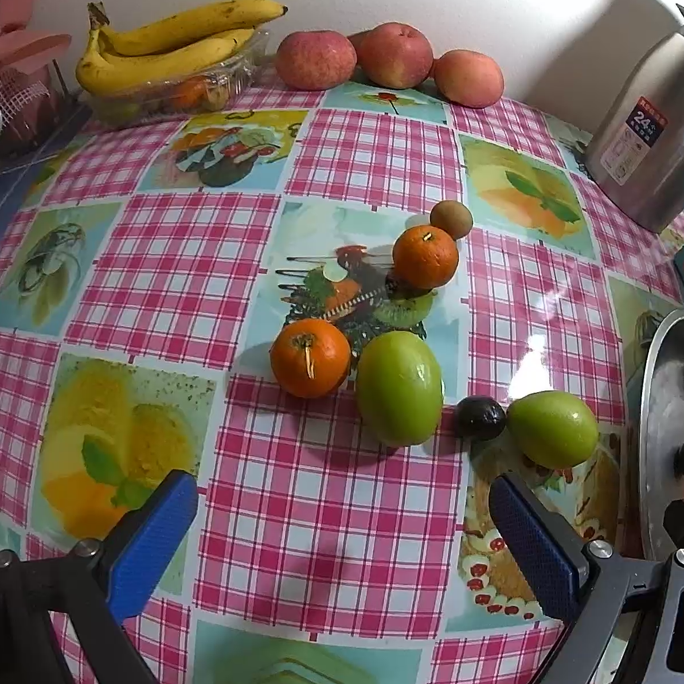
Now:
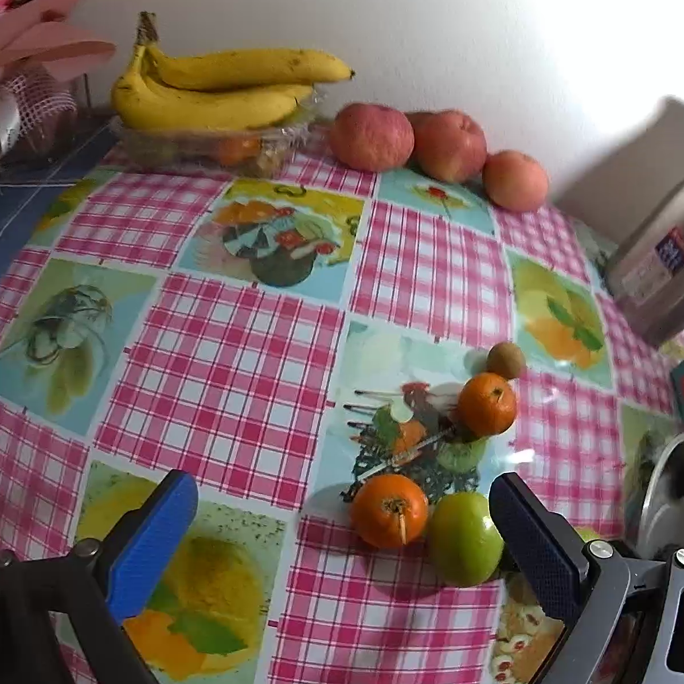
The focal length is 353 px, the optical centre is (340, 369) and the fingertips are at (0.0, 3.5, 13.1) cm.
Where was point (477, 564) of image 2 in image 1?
[402, 405]
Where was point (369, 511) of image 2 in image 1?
[283, 353]
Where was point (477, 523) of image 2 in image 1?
[397, 357]
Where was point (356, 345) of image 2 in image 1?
[290, 220]
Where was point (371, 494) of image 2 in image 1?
[284, 336]
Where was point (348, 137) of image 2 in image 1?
[288, 61]
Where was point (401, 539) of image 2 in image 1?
[307, 373]
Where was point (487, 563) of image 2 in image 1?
[415, 403]
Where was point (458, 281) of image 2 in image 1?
[400, 159]
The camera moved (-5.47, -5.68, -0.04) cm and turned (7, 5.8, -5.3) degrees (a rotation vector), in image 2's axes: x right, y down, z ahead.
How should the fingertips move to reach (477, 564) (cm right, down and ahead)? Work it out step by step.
Match in image 1: (402, 405)
Lens distortion: too large to triangulate
Estimated depth: about 13.9 cm
Right of the camera: about 6.4 cm
Down from the camera: about 9.2 cm
From the fingertips = (right, down, depth) - fingertips = (6.4, 9.2, 13.9) - (0.0, 3.5, 13.1) = (6.4, 5.7, 0.8) cm
Between the fingers? no
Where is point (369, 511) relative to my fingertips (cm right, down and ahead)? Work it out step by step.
Match in image 1: (283, 353)
Lens distortion: small
Without the rotation = (283, 353) rotated by (-7, -5.8, 5.3) degrees = (245, 389)
Disparity in x = 245 - 369 = -124 px
Pixels from centre = 245 - 340 = -95 px
Depth = (focal length * move right - pixels from centre * move ahead) / disparity = (353 * (-5.47) - (-95) * (-0.04)) / (-124) = (-1930.91 - 3.8) / (-124) = -1934.71 / (-124) = 15.6 cm
Right of the camera: about 1.4 cm
Down from the camera: about 6.7 cm
From the fingertips = (right, down, depth) - fingertips = (1.4, 6.7, 15.6) - (0.0, 3.5, 13.1) = (1.4, 3.2, 2.5) cm
Between the fingers? no
